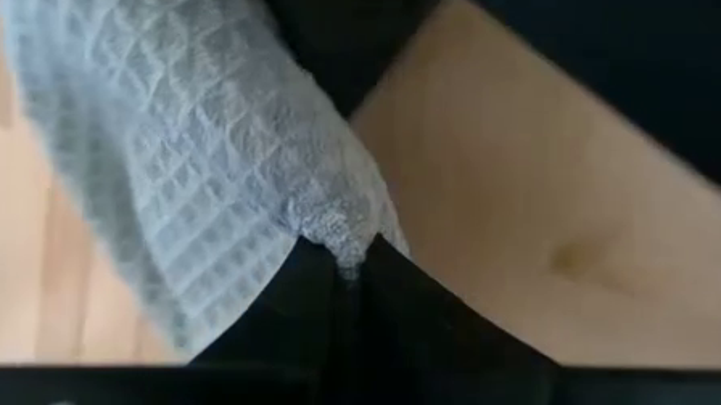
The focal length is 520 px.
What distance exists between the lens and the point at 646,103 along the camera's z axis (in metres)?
0.12

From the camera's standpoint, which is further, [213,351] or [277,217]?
[277,217]

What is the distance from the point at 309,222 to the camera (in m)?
0.10

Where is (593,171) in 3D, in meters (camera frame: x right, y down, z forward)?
(0.050, -0.007, 0.120)

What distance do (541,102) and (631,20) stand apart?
2.4 cm

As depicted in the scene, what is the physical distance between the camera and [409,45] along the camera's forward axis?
0.13 meters

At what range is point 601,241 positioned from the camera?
0.12 metres

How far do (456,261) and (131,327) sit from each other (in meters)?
0.12

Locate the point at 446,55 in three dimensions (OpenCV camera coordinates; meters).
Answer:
(0.020, -0.035, 0.126)

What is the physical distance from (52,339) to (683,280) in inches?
8.26

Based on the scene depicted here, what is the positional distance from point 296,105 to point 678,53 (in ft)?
0.26

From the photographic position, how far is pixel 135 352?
0.596 ft

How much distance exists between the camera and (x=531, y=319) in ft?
0.43

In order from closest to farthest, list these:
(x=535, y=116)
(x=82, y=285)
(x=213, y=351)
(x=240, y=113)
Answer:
(x=213, y=351), (x=240, y=113), (x=535, y=116), (x=82, y=285)

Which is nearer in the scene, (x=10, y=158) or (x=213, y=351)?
(x=213, y=351)

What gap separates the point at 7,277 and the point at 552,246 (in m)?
0.21

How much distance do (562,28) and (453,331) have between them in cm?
8.2

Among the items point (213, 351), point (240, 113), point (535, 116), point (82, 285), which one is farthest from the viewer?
point (82, 285)

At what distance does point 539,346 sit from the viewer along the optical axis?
13.1 centimetres

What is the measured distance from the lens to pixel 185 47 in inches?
3.95

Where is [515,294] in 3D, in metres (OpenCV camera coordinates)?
(0.036, 0.022, 0.131)

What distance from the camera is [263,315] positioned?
0.221 feet

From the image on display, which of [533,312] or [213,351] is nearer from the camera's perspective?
[213,351]
